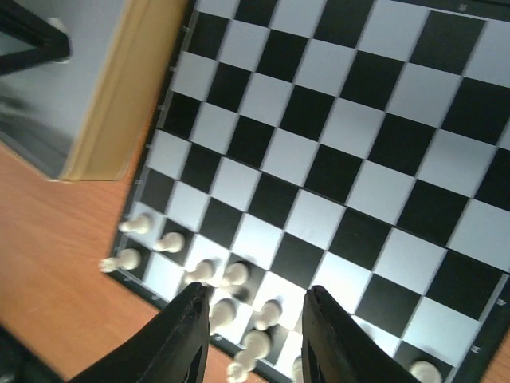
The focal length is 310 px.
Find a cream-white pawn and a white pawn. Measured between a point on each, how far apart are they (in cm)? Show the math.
Cream-white pawn: pixel (140, 225), depth ≈ 25.2 cm
White pawn: pixel (128, 258), depth ≈ 25.7 cm
Offset in the image plane ≈ 3.1 cm
Depth offset = 25.7 − 25.2 = 0.5 cm
Total distance = √(offset in the image plane² + depth offset²) = √(3.1² + 0.5²) = 3.1 cm
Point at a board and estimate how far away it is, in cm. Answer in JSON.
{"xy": [327, 149], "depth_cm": 20.7}
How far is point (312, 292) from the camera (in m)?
0.085
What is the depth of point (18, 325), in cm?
34.8
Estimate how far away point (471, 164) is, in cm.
17.8
